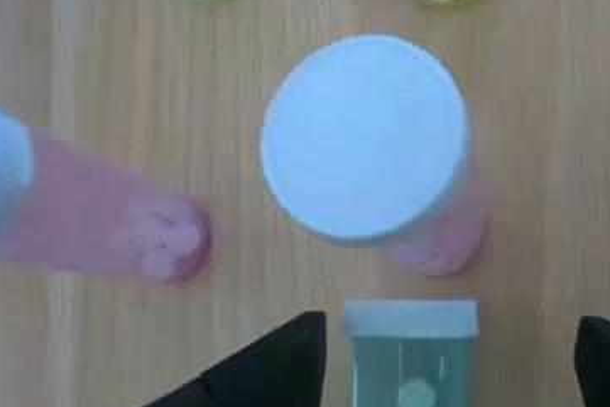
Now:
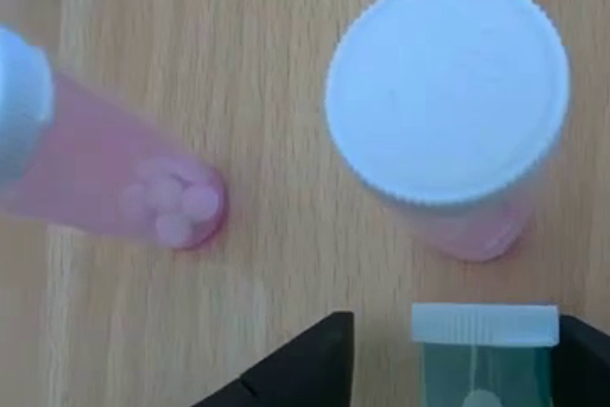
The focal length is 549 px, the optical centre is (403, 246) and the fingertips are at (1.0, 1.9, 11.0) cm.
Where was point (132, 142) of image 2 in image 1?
[116, 191]
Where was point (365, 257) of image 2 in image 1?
[339, 275]
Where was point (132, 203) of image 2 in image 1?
[120, 245]
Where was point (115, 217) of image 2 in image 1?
[105, 258]
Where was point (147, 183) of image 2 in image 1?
[133, 226]
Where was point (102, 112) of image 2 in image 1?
[84, 168]
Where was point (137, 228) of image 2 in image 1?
[127, 267]
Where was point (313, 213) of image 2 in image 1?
[289, 238]
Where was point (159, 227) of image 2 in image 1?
[146, 264]
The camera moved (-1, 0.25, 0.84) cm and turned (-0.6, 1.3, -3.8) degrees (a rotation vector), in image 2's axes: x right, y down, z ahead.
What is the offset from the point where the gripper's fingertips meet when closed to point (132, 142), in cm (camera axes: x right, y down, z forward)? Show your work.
Match in image 1: (116, 191)
Lens distortion: small
Without the rotation = (116, 191) rotated by (0.6, -1.3, 3.8) degrees = (104, 165)
Parallax in x = 104 - 132 = -28 px
Pixels from centre = 104 - 403 = -299 px
Depth = (focal length * move right - pixels from centre * move ahead) / parallax = (549 * (-1) - (-299) * 0.84) / (-28) = (-549 - (-251.16)) / (-28) = -297.84 / (-28) = 10.6 cm
Right of the camera = (x - centre x) * depth / focal length = (132 - 403) * 10.6 / 549 = -5.2 cm
Down from the camera = (y - centre y) * depth / focal length = (142 - 246) * 10.6 / 549 = -2.0 cm
From the fingertips = (right, down, depth) - fingertips = (-5.2, -2.0, 10.6) - (1.0, 1.9, 11.0) = (-6.2, -3.9, -0.4) cm
Between the fingers? no
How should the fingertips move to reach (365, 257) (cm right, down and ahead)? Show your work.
Match in image 1: (339, 275)
Lens distortion: small
Without the rotation = (339, 275) rotated by (0.6, -1.3, 3.8) degrees = (325, 265)
Parallax in x = 325 - 365 = -40 px
Pixels from centre = 325 - 403 = -78 px
Depth = (focal length * move right - pixels from centre * move ahead) / parallax = (549 * (-1) - (-78) * 0.84) / (-40) = (-549 - (-65.52)) / (-40) = -483.48 / (-40) = 12.1 cm
Right of the camera = (x - centre x) * depth / focal length = (365 - 403) * 12.1 / 549 = -0.8 cm
Down from the camera = (y - centre y) * depth / focal length = (257 - 246) * 12.1 / 549 = 0.2 cm
From the fingertips = (right, down, depth) - fingertips = (-0.8, 0.2, 12.1) - (1.0, 1.9, 11.0) = (-1.8, -1.7, 1.1) cm
Between the fingers? no
